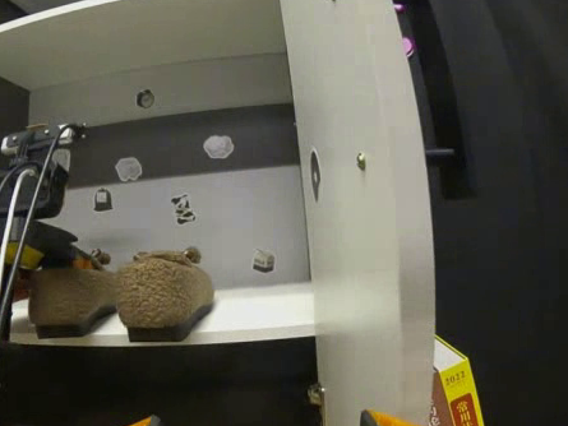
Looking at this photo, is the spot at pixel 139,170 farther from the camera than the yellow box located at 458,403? yes
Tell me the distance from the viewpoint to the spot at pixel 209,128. 68.4 cm
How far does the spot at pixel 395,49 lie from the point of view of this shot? 13.9 cm
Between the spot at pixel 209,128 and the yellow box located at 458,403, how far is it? 61.5 cm
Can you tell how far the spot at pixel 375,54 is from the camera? 13.9 cm
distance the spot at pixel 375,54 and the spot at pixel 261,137 56.0 cm
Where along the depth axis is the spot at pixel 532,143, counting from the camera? 81.4 cm
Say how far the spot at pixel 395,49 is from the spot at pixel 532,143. 87.3 cm
